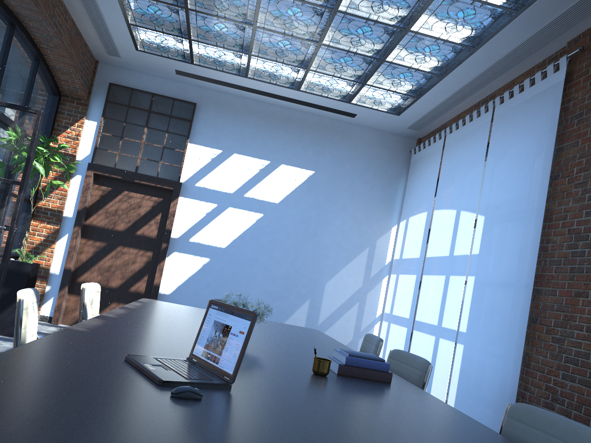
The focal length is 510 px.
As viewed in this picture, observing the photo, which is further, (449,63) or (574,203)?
(449,63)

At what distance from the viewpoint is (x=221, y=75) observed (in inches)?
292

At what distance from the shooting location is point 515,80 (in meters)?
5.81

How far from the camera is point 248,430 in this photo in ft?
4.50

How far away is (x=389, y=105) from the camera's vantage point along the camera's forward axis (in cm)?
738

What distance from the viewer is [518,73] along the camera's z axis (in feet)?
18.7

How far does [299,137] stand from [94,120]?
316 cm

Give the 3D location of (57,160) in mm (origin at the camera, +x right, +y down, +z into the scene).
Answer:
(-3043, -1039, 6537)

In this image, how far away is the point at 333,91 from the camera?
725 centimetres

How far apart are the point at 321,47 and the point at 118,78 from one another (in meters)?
3.56

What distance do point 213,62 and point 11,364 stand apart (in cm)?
615

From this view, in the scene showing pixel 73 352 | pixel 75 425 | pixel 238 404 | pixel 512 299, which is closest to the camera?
pixel 75 425

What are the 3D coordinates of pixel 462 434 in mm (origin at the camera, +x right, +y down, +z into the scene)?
(590, 683, 1811)

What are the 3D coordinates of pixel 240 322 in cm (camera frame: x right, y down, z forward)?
(-21, 30, 193)

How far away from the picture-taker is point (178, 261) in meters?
7.85

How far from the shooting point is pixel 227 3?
17.8 ft

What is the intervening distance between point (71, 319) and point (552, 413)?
23.4 ft

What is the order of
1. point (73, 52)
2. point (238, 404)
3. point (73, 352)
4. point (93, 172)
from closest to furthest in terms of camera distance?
point (238, 404) → point (73, 352) → point (73, 52) → point (93, 172)

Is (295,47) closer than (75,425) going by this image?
No

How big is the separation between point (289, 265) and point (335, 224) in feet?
3.31

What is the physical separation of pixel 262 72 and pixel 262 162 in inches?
59.3

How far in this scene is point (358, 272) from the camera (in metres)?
8.28

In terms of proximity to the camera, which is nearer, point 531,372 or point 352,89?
point 531,372
